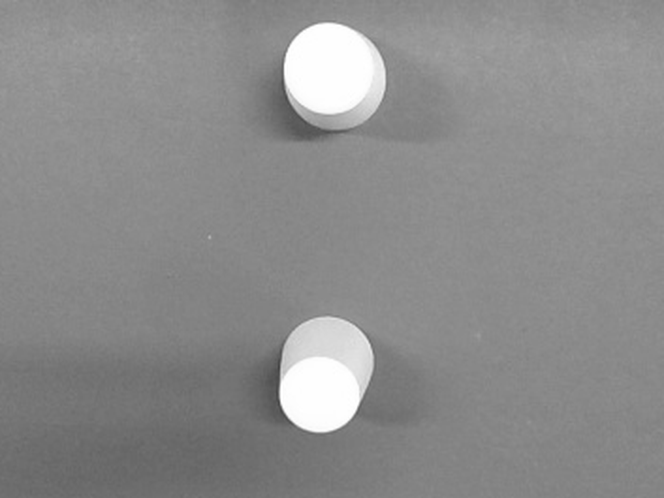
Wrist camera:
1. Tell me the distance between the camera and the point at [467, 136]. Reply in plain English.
Maybe 55.9 centimetres.
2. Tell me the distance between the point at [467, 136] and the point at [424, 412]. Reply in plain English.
About 22.5 centimetres apart.
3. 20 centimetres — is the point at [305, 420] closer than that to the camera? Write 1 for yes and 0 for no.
0
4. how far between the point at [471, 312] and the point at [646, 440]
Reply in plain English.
roughly 18.5 centimetres
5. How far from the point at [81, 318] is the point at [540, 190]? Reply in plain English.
I'd say 37.9 centimetres.
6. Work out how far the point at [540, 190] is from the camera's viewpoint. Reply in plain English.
Looks like 56.1 centimetres.
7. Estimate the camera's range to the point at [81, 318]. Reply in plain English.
Roughly 59.6 centimetres from the viewpoint.
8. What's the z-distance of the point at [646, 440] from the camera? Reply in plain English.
58.3 centimetres from the camera.
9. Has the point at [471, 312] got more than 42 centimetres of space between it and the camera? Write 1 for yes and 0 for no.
1
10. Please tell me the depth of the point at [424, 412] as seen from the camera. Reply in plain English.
59.1 centimetres or so.
